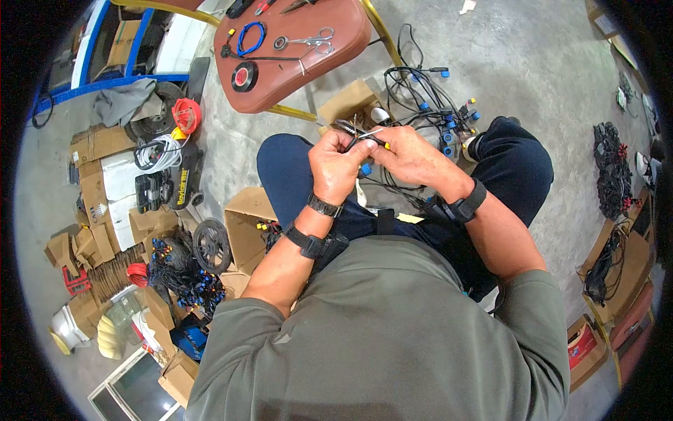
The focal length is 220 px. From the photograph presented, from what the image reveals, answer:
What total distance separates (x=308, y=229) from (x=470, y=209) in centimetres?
23.8

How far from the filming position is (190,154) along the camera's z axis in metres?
1.034

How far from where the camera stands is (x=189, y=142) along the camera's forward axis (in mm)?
1014

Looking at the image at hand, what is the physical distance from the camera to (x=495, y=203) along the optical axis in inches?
9.83

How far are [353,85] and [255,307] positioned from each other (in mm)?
662

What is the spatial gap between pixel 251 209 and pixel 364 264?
1.966 feet

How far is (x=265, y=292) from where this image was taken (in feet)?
1.028

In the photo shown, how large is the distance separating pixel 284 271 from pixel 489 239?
1.025ft

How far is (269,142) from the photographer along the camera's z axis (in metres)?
0.397

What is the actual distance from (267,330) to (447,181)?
0.310m

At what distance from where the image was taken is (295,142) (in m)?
0.403

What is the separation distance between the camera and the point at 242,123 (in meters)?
0.962

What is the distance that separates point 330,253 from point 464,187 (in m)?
0.240

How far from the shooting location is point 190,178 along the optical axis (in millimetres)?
1157

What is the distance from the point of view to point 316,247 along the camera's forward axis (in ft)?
1.097

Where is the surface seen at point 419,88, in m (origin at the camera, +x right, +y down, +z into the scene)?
(0.277, -0.449, 0.643)

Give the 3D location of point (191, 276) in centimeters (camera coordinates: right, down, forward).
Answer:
(-108.8, 45.1, 122.6)

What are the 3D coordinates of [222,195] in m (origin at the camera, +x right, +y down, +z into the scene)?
(-0.755, -0.121, 1.215)
